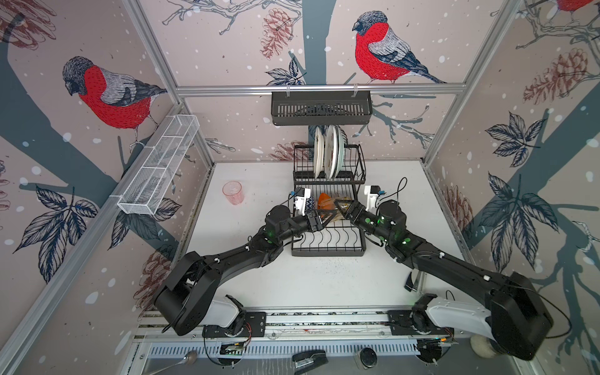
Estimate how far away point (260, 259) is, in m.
0.597
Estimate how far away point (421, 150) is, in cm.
122.1
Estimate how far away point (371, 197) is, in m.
0.736
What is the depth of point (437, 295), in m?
0.663
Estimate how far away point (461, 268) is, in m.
0.498
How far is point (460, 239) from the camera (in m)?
0.994
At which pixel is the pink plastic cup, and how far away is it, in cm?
(234, 190), 103.1 cm
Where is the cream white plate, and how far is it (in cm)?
(318, 142), 76.2 cm
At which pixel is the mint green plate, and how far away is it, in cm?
(336, 138), 76.7 cm
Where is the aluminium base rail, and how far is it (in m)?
(350, 329), 0.738 m
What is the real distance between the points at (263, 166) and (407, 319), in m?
0.917
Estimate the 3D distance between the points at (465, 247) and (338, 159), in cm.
70.6
